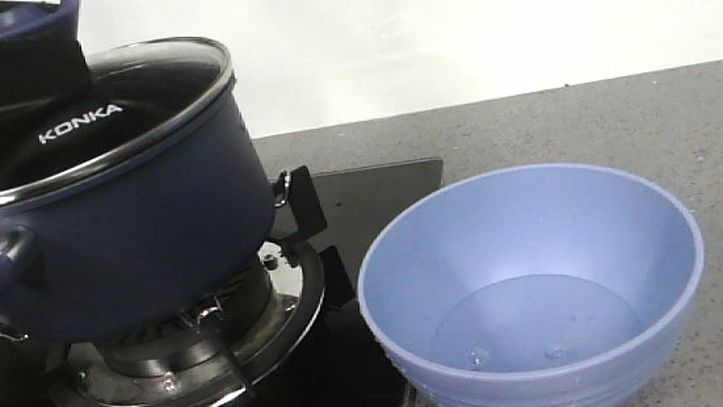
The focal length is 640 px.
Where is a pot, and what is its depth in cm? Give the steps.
Location: (130, 200)
Opposite edges: (82, 95), (154, 321)
Apparent span = sqrt((154 - 82)**2 + (321 - 95)**2) = 237 px
Physical span ~ 11.1 cm
Distance = focal length * physical span / apparent span = 640 * 11.1 / 237 = 30.0 cm
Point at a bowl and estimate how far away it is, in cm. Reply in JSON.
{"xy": [528, 294], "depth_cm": 35.2}
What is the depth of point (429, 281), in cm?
33.8
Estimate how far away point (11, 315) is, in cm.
30.9
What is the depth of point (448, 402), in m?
0.263
